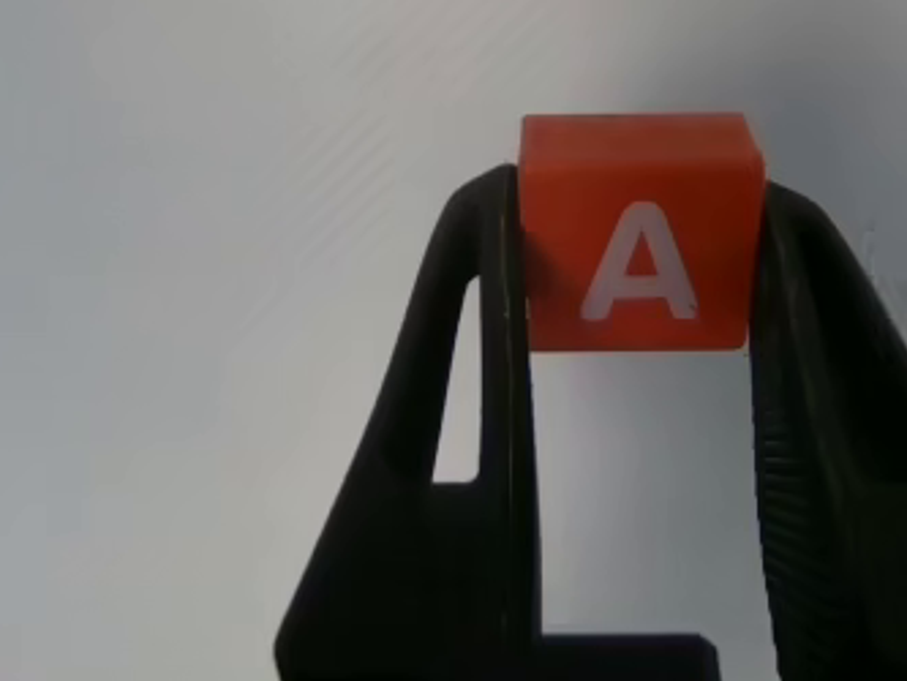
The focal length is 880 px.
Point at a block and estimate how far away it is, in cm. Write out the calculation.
Pixel: (638, 183)
Edges: (642, 115), (642, 350)
Size in pixels = 350 − 115 = 235 px
True size ≈ 3.0 cm
Distance = focal length × true size / size in pixels = 880 × 3.0 / 235 = 11.2 cm
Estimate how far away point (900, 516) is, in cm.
7.2
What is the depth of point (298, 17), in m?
0.232
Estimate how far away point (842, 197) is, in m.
0.248
